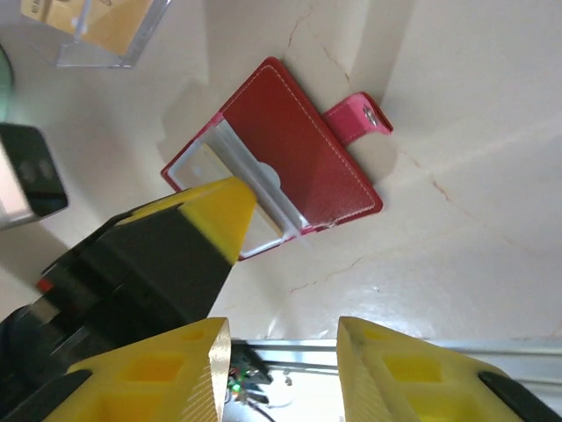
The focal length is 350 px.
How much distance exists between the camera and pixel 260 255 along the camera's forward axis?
0.981 feet

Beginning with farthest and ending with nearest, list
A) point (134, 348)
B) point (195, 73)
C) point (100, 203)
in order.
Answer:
point (100, 203), point (195, 73), point (134, 348)

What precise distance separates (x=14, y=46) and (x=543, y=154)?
1.282 feet

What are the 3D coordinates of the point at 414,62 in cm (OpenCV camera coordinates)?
(6.0, -6.5, 15.0)

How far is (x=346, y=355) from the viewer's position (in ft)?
0.268

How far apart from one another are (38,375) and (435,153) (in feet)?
0.693

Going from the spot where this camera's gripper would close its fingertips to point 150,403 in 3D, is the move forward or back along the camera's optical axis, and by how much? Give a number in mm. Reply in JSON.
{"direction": "back", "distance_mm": 36}

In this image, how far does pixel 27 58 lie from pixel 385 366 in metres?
0.368

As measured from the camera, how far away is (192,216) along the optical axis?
14.7cm

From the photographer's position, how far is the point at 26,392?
15.2cm

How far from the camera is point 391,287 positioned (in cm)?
24.3

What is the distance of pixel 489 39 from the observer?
133 mm

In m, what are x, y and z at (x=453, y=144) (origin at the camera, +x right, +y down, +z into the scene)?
(0.083, -0.032, 0.163)

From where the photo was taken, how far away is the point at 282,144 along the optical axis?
0.675 feet

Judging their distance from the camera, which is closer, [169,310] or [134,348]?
[134,348]

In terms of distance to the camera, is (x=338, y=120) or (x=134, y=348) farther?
(x=338, y=120)

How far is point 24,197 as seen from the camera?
0.467ft

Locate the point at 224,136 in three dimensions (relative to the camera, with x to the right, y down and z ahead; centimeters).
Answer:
(-3.6, -4.9, 22.9)

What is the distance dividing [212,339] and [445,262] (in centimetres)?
17.4

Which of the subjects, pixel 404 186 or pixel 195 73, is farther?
pixel 195 73

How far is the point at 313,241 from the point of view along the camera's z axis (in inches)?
10.01

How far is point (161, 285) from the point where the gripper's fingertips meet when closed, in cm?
7.4

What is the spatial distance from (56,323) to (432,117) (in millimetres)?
184

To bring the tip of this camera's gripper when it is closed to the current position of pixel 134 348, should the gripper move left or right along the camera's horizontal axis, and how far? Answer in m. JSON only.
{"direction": "left", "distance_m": 0.032}

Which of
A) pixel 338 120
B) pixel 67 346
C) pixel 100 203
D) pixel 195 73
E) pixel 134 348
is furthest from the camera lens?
pixel 100 203

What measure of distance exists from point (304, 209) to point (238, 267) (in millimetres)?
127

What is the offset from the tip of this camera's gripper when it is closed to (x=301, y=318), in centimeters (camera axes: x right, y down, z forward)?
(2.0, 6.9, 23.6)
